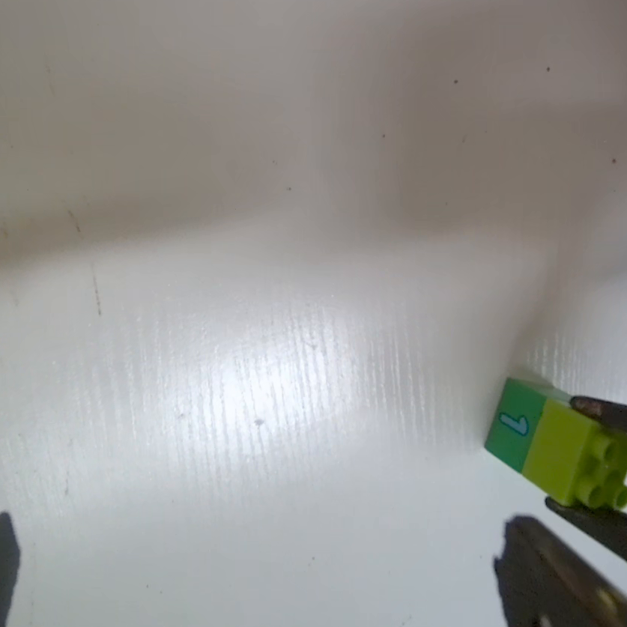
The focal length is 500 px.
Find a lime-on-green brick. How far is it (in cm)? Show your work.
Position in the image: (581, 460)
Edges: (565, 504), (599, 425)
Apparent span = sqrt((599 - 565)^2 + (504 - 425)^2) = 86 px
Physical span: about 3.1 cm
Depth = focal length * physical span / apparent span = 500 * 3.1 / 86 = 18.0 cm
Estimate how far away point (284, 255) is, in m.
0.169
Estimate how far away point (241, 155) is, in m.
0.157
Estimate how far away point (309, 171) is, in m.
0.166
